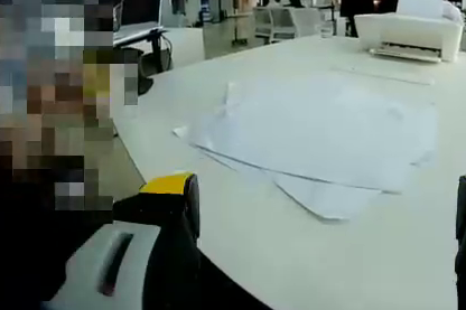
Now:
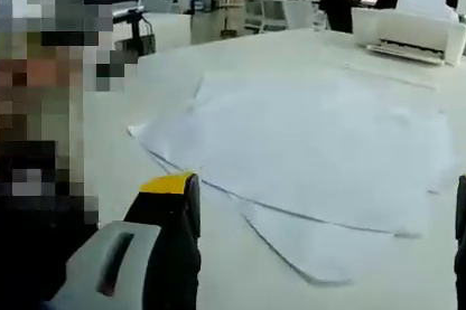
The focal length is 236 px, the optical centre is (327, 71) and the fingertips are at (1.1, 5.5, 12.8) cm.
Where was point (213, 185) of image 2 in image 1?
[251, 164]
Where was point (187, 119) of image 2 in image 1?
[223, 119]
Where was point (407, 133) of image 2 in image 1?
[401, 124]
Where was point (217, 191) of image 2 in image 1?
[254, 168]
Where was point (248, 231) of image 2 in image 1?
[275, 190]
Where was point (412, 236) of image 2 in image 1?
[395, 193]
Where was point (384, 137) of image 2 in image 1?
[380, 125]
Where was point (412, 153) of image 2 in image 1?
[402, 137]
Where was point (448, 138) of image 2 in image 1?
[435, 125]
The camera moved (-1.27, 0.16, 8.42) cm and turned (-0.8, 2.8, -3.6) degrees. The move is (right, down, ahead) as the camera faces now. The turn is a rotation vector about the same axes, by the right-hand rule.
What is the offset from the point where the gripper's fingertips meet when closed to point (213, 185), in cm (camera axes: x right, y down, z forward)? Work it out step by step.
Same point in image 1: (251, 164)
Lens distortion: too large to triangulate
Depth by eye ≈ 18.0 cm
Right of the camera ≈ -10.4 cm
Down from the camera ≈ 10.5 cm
From the fingertips = (right, down, depth) - fingertips = (-10.4, 10.5, 18.0) - (1.1, 5.5, 12.8) = (-11.5, 5.0, 5.2) cm
Would closing now pinch that exact spot? no
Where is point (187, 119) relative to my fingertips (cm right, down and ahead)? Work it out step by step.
Same point in image 1: (223, 119)
Lens distortion: too large to triangulate
Depth by eye ≈ 27.9 cm
Right of the camera ≈ -19.2 cm
Down from the camera ≈ 6.6 cm
From the fingertips = (right, down, depth) - fingertips = (-19.2, 6.6, 27.9) - (1.1, 5.5, 12.8) = (-20.3, 1.1, 15.1) cm
Would closing now pinch that exact spot? no
